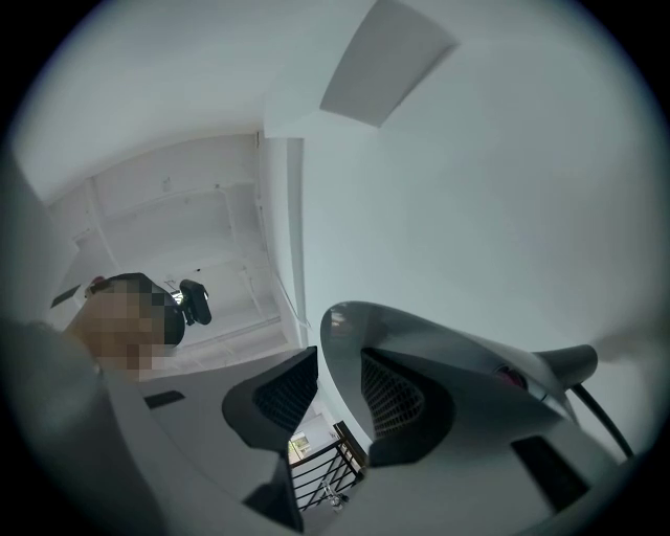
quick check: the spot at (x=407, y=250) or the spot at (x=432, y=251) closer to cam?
The spot at (x=432, y=251), by the look of it.
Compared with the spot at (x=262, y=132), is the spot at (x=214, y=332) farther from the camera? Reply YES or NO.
YES.
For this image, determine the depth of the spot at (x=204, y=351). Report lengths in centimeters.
Roughly 239.3 cm from the viewpoint.
